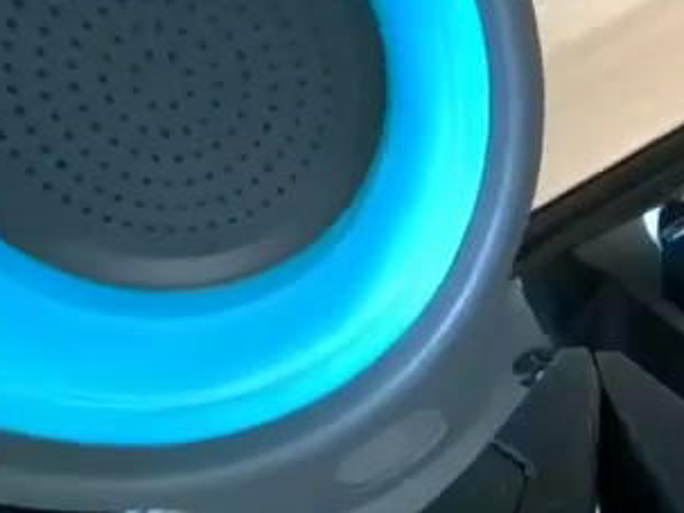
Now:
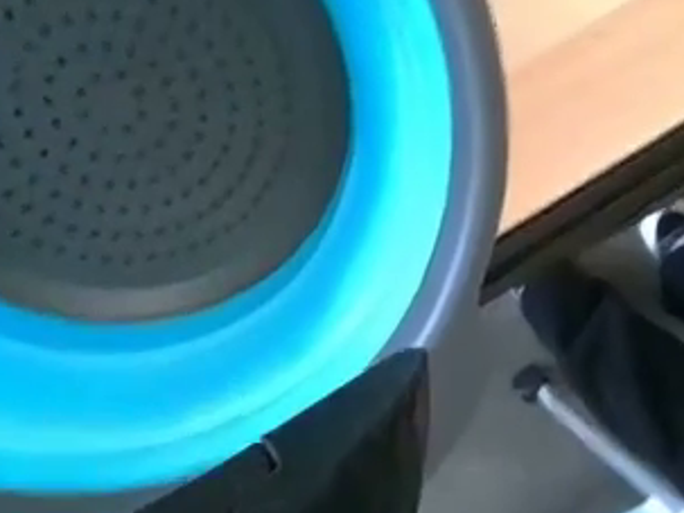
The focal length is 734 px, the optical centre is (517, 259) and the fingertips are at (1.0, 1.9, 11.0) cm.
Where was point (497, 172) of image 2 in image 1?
[533, 153]
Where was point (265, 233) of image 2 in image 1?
[302, 207]
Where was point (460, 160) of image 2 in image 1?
[497, 140]
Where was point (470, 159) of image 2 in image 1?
[507, 139]
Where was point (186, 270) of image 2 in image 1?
[227, 240]
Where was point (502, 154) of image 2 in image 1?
[538, 136]
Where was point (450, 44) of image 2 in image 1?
[491, 28]
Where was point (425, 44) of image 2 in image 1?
[466, 27]
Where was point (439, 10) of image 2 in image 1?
out of view
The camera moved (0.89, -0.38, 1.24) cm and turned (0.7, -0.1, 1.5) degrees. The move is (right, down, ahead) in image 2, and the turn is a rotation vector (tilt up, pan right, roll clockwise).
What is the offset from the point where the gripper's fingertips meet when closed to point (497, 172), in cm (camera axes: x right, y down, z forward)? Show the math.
Same point in image 1: (533, 153)
Lens distortion: small
Without the rotation = (533, 153) rotated by (-0.7, 0.1, -1.5) degrees = (532, 162)
Disparity in x = 532 − 497 = 35 px
Pixels from centre = 532 − 517 = 15 px
Depth = (focal length × move right − pixels from centre × move ahead) / disparity = (734 × 0.89 − 15 × 1.24) / 35 = (653.26 − 18.6) / 35 = 634.66 / 35 = 18.1 cm
Right of the camera = (x − centre x) × depth / focal length = (497 − 517) × 18.1 / 734 = -0.5 cm
Down from the camera = (y − centre y) × depth / focal length = (172 − 259) × 18.1 / 734 = -2.1 cm
Offset = (right, down, depth) − fingertips = (-0.5, -2.1, 18.1) − (1.0, 1.9, 11.0) = (-1.5, -4.0, 7.1) cm
Between the fingers? no
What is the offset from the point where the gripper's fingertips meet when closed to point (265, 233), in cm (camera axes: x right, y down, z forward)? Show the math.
Same point in image 1: (302, 207)
Lens distortion: small
Without the rotation = (302, 207) rotated by (-0.7, 0.1, -1.5) degrees = (302, 222)
Disparity in x = 302 − 265 = 37 px
Pixels from centre = 302 − 517 = -215 px
Depth = (focal length × move right − pixels from centre × move ahead) / disparity = (734 × 0.89 − (-215) × 1.24) / 37 = (653.26 − (-266.6)) / 37 = 919.86 / 37 = 24.9 cm
Right of the camera = (x − centre x) × depth / focal length = (265 − 517) × 24.9 / 734 = -8.5 cm
Down from the camera = (y − centre y) × depth / focal length = (233 − 259) × 24.9 / 734 = -0.9 cm
Offset = (right, down, depth) − fingertips = (-8.5, -0.9, 24.9) − (1.0, 1.9, 11.0) = (-9.5, -2.8, 13.9) cm
Between the fingers? no
